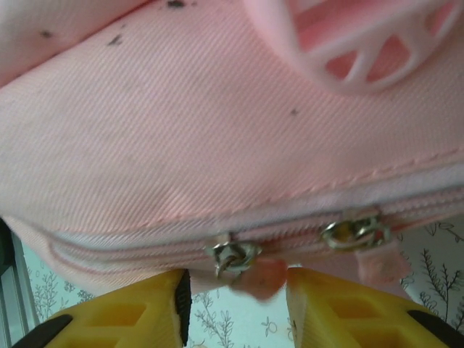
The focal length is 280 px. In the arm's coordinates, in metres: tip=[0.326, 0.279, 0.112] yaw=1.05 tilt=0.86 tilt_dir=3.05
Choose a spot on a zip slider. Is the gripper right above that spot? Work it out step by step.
Zip slider: pixel (232, 255)
Spot straight below the gripper: (237, 281)
Gap right in the image ~ 0.009 m
Gap up in the image ~ 0.009 m
Image right, in the arm's axes = (cos(yaw), sin(yaw)) = (cos(1.05), sin(1.05)) = (0.498, 0.867)
Image up, in the arm's axes = (-sin(yaw), cos(yaw)) = (-0.867, 0.498)
Move = gap right * image right + gap up * image up = 0.009 * (0.498, 0.867) + 0.009 * (-0.867, 0.498) = (-0.003, 0.012) m
Target = tip + move = (0.326, 0.279) + (-0.003, 0.012) = (0.323, 0.291) m
Distance to move = sqrt((-0.003)**2 + 0.012**2) = 0.012 m
Lined up (within 0.02 m)? 0.012 < 0.02, so yes
